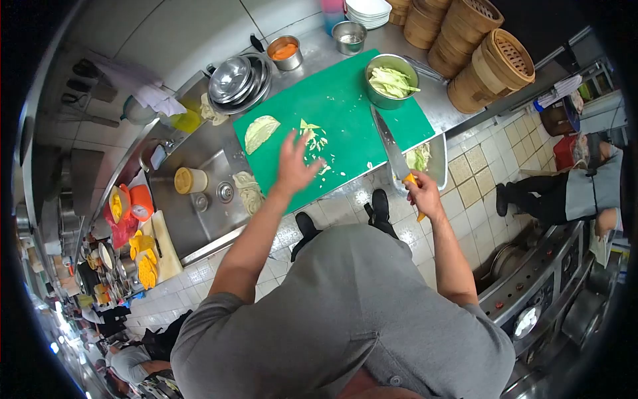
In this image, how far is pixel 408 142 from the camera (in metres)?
0.589

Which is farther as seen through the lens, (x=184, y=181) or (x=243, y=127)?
(x=184, y=181)

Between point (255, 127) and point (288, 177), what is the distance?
0.195m

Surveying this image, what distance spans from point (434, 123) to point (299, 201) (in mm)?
514

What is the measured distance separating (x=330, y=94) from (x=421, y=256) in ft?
4.562

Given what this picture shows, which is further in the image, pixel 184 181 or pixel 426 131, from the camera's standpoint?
pixel 184 181

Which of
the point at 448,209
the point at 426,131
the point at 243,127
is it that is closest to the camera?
the point at 426,131

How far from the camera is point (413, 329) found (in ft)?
0.582

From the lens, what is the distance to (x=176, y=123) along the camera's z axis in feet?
1.982

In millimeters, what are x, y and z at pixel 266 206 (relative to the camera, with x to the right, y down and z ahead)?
(-140, 31, 477)

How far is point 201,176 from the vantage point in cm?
98.3

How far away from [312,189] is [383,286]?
40.1 centimetres

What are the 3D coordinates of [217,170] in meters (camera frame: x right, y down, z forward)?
(-0.618, -0.135, 1.054)

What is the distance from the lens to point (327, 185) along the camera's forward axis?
0.615m

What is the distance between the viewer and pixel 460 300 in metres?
0.349

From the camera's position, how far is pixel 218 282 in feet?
1.092

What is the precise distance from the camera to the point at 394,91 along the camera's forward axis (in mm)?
511

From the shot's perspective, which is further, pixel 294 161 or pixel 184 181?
pixel 184 181

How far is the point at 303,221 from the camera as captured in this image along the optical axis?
4.943 ft

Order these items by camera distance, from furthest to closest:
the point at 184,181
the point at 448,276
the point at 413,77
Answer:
the point at 184,181 → the point at 413,77 → the point at 448,276

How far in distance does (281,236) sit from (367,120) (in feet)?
3.954

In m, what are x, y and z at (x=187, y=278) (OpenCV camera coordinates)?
(-1.494, 0.922, 1.700)

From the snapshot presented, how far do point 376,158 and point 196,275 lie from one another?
204.1 centimetres
